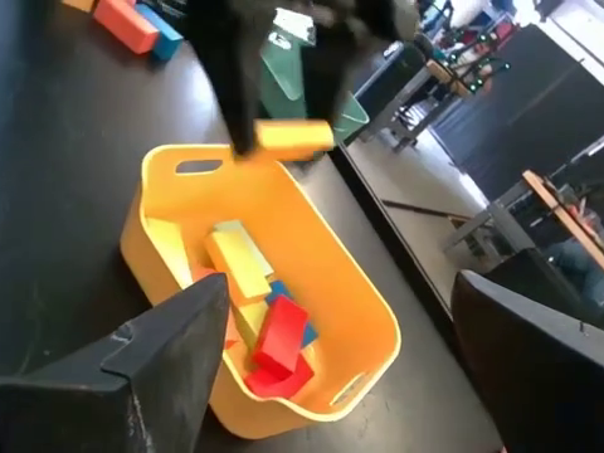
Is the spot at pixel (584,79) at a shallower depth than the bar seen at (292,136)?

Nope.

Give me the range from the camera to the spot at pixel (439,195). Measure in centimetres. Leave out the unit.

378.9

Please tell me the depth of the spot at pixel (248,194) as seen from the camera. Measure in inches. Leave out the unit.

14.7

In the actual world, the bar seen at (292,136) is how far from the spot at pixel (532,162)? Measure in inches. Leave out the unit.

170.5

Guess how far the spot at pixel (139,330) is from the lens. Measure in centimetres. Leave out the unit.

7.4

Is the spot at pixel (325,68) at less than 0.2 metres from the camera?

Nope.

